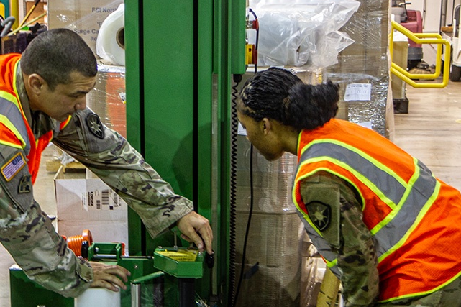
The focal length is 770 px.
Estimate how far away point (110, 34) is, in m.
3.844
